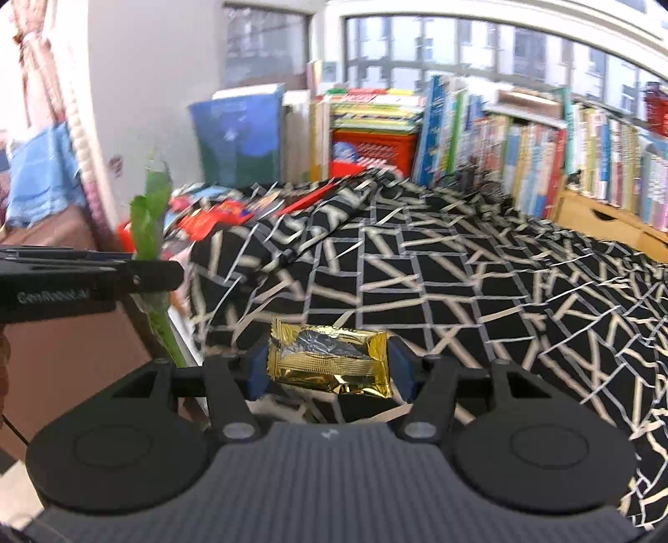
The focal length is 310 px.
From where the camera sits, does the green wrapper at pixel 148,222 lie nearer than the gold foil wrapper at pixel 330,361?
nope
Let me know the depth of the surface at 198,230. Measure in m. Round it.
approximately 0.42 m
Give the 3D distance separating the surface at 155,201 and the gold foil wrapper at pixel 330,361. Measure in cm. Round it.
approximately 12 cm
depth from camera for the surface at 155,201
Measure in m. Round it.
approximately 0.15 m
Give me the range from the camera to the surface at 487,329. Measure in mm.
approximately 348 mm
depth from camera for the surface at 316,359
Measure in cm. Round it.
approximately 13 cm
